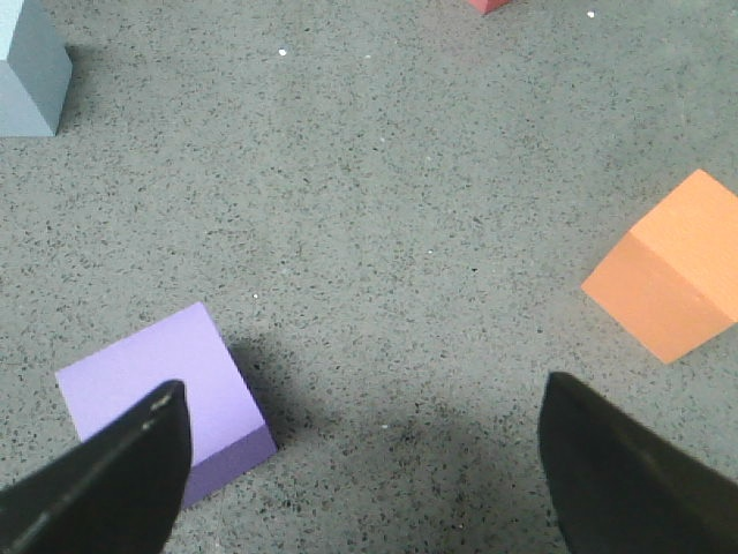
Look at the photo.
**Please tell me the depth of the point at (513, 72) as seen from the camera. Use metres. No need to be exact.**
0.40 m

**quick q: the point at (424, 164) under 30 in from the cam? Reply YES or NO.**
YES

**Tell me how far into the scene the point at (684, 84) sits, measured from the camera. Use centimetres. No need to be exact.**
40 cm

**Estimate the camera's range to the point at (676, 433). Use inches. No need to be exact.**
11 in

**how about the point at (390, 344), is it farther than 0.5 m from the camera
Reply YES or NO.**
NO

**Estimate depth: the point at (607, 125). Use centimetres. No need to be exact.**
38 cm

